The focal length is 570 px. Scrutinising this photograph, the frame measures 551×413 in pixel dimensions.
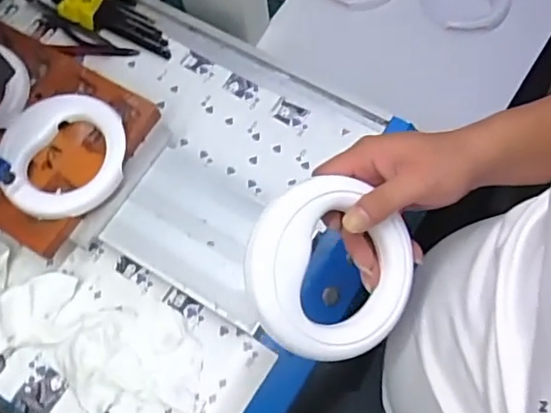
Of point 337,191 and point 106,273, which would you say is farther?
point 106,273

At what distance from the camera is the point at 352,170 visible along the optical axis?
433mm

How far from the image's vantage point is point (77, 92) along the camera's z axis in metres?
0.614

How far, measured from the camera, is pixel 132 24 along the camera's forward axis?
700 millimetres

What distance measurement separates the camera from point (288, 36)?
895 mm

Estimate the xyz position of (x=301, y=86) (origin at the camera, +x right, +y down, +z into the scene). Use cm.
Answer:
(3.1, -14.0, 66.6)

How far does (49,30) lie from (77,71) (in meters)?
0.153

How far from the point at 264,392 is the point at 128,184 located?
0.254m

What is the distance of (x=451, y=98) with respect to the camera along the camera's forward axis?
35.98 inches

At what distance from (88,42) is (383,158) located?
17.80 inches

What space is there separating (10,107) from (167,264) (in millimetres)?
237

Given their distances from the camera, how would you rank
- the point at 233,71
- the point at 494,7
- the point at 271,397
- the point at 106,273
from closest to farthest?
the point at 271,397, the point at 106,273, the point at 233,71, the point at 494,7

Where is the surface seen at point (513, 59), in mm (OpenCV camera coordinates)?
(368, -227, 879)

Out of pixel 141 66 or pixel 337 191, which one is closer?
pixel 337 191

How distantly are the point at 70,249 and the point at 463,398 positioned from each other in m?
0.416

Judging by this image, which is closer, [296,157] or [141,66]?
[296,157]

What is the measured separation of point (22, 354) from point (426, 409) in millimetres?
400

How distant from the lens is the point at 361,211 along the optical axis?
1.348 ft

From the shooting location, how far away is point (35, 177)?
0.592 metres

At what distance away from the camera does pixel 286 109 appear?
656mm

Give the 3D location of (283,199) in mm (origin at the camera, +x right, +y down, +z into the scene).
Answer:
(6, -5, 410)

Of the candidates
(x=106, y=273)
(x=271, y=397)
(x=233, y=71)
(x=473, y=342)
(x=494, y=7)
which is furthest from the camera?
(x=494, y=7)

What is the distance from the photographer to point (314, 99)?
0.656m
